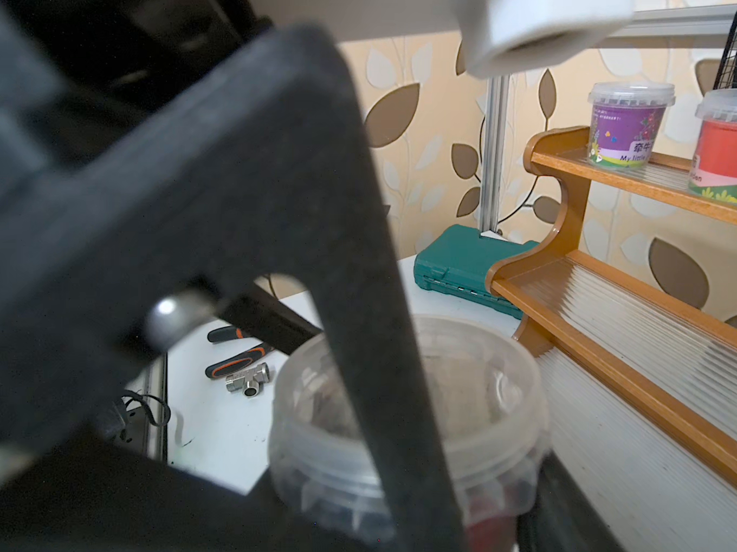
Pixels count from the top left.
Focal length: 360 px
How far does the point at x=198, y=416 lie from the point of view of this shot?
51.4 cm, roughly.
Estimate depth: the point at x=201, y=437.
I'd estimate 48.6 cm.
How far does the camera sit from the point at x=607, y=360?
The point at x=607, y=360 sits about 30.1 cm away.
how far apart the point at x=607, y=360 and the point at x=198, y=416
Around 48.9 cm, point to point.
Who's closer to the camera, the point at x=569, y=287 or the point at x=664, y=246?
That's the point at x=569, y=287.
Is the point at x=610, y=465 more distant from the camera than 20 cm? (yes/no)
yes
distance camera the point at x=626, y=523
Depth: 34.2 cm.
